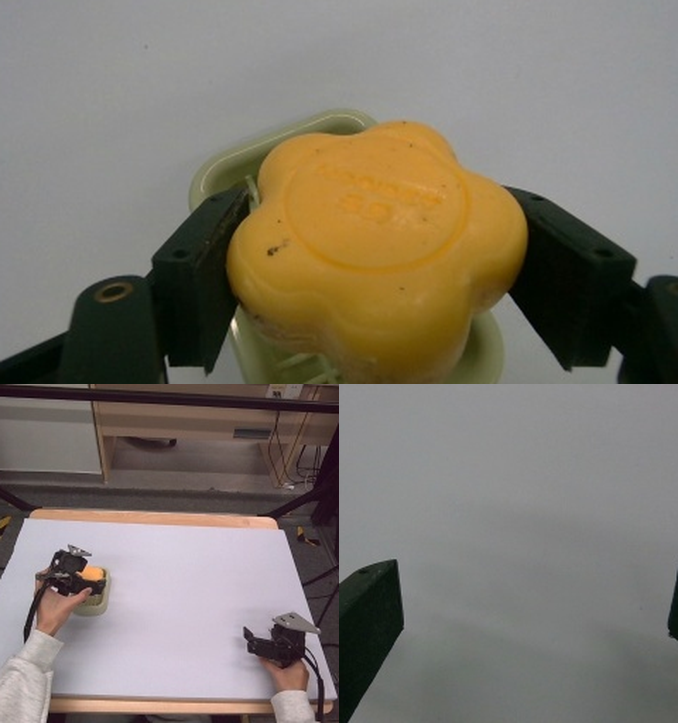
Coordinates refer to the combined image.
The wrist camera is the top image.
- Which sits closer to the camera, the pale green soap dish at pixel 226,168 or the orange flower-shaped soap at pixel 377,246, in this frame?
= orange flower-shaped soap
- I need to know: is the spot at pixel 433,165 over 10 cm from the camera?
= no
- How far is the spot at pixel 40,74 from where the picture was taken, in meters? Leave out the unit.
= 0.209
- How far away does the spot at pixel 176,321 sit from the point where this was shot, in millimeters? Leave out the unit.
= 67
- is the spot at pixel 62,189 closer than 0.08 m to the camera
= no
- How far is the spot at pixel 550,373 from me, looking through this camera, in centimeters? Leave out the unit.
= 15.0
